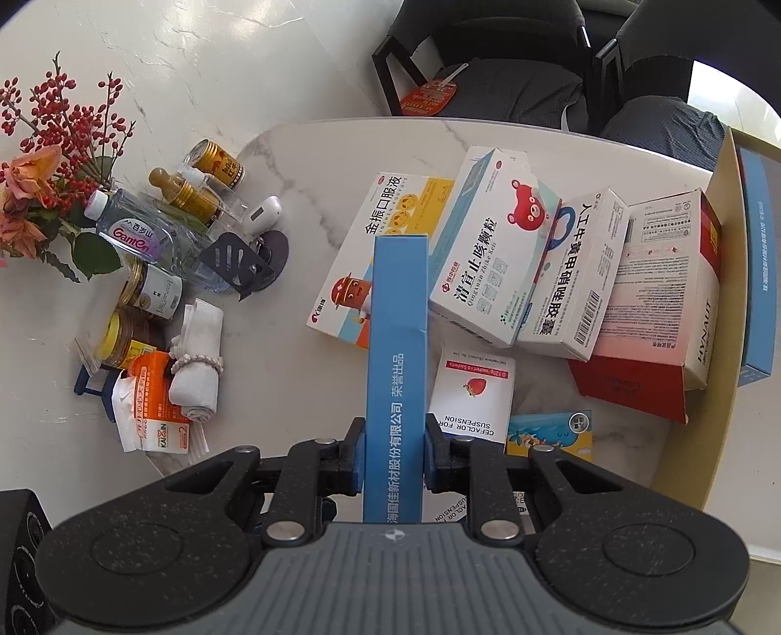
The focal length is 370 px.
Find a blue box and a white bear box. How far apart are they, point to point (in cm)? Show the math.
Blue box: at (398, 371), depth ~ 12.4 cm
White bear box: at (493, 249), depth ~ 25.2 cm
Gap across the image ~ 10.3 cm
Depth gap = 25.2 - 12.4 = 12.8 cm
Total distance = sqrt(gap across the image**2 + depth gap**2) = sqrt(10.3**2 + 12.8**2) = 16.4 cm
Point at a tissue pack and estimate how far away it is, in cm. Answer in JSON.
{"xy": [156, 411], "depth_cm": 37.5}
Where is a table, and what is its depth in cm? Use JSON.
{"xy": [274, 371], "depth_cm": 38.9}
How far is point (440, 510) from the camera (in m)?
0.280
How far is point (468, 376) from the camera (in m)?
0.266
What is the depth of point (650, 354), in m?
0.181
